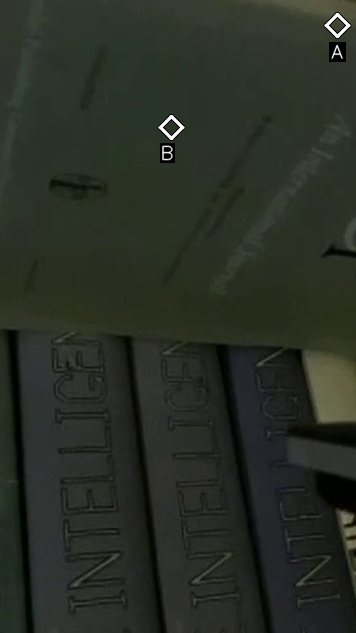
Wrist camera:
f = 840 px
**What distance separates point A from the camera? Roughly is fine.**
~175 millimeters.

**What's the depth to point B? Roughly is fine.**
~204 millimeters.

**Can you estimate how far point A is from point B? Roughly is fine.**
~47 millimeters.

